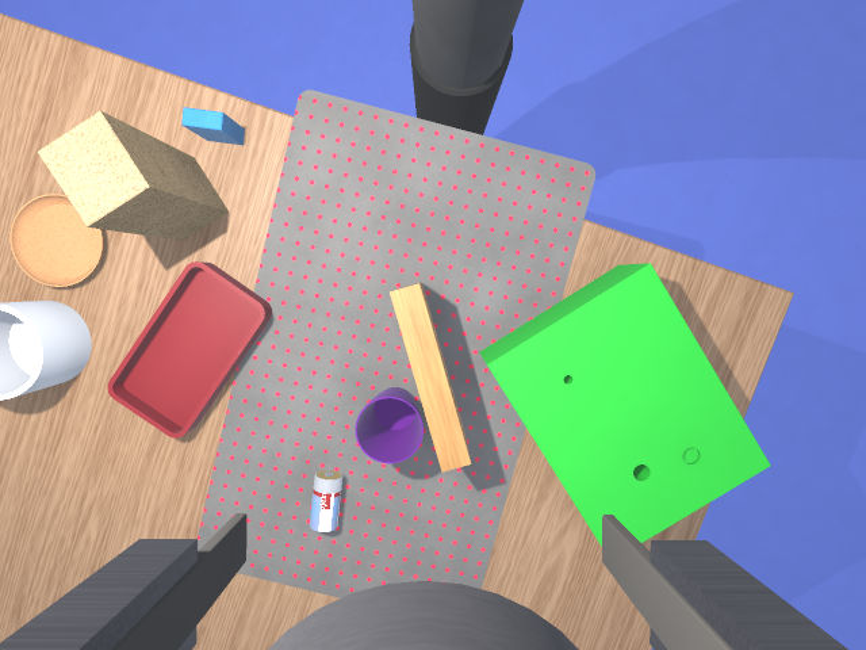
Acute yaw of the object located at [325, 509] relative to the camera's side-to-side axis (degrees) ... 83
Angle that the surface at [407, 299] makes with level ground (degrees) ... 0
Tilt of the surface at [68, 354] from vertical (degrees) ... 1
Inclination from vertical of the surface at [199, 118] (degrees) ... 90
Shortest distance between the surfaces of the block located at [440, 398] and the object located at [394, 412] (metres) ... 0.005
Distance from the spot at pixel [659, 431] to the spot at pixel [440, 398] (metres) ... 0.181
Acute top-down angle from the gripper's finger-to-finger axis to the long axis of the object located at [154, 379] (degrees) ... 55
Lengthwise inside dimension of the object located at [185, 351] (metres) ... 0.140
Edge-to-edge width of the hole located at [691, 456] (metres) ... 0.014
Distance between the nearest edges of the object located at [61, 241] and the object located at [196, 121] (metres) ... 0.120
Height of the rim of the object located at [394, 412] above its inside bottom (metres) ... 0.071
